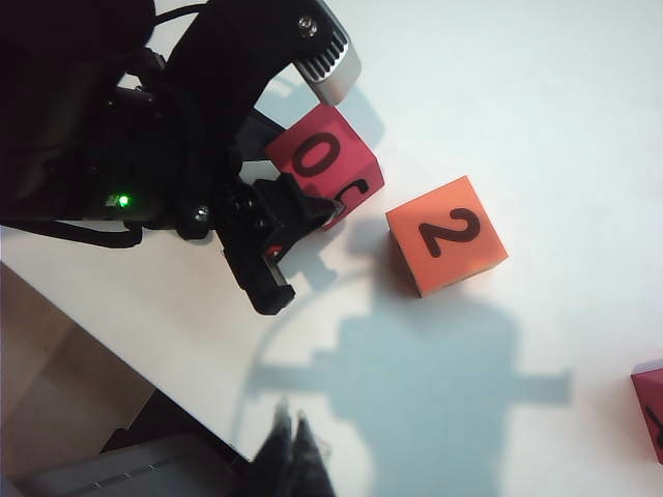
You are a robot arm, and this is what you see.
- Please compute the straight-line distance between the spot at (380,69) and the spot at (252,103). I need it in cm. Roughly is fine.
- 17 centimeters
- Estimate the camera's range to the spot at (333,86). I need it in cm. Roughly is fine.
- 19 centimeters
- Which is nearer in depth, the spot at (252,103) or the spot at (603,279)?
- the spot at (252,103)
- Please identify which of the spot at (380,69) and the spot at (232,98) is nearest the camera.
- the spot at (232,98)
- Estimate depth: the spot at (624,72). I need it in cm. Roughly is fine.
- 31 centimeters
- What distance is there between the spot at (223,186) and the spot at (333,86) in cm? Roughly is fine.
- 7 centimeters
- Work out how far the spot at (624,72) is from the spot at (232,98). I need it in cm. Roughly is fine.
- 26 centimeters
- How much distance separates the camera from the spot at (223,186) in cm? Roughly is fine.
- 21 centimeters
